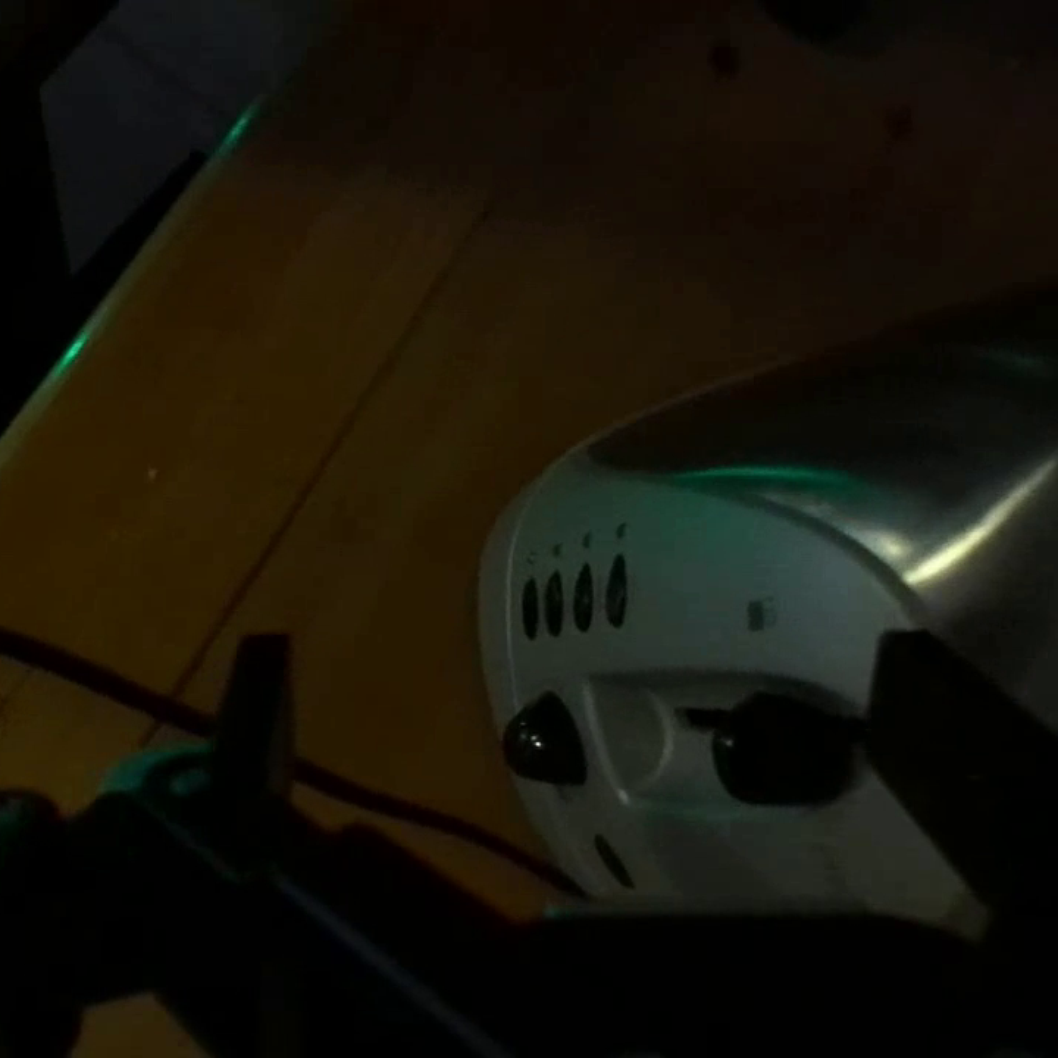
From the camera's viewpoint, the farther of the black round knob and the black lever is the black round knob.
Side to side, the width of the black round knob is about 2.1 cm.
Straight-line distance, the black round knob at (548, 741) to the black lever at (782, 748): 8.3 cm.
